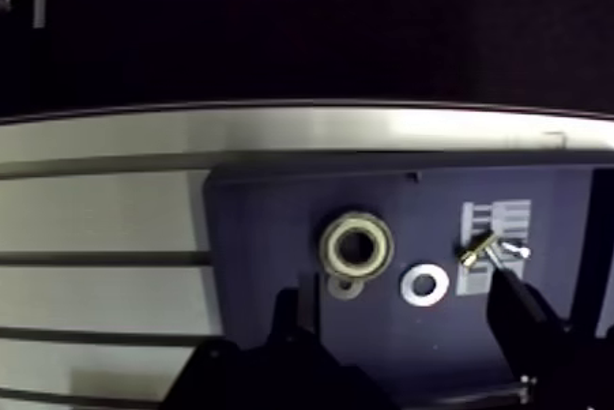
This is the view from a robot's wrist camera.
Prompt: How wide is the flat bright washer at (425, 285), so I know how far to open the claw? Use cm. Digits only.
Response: 2.4

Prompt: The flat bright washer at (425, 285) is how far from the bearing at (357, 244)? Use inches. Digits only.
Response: 1.7

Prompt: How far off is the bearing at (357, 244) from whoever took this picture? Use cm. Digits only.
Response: 24.6

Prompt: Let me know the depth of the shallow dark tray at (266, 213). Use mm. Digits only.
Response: 242

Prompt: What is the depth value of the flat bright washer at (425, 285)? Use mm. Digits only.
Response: 258

